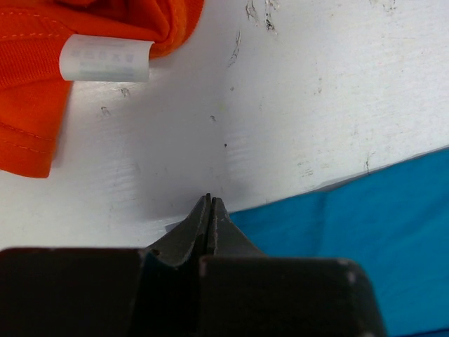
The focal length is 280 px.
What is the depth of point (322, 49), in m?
0.129
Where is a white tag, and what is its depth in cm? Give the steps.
Pixel: (89, 57)
Opposite edges: (59, 56), (148, 64)
Apparent span = sqrt((148 - 59)^2 + (64 - 56)^2) = 89 px
Actual span ≈ 2.6 cm
Distance from the camera = focal length * actual span / apparent span = 280 * 2.6 / 89 = 8.2 cm
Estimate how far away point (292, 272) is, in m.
0.032
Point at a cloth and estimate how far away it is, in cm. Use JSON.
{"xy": [36, 27], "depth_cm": 9.7}
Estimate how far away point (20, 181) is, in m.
0.132
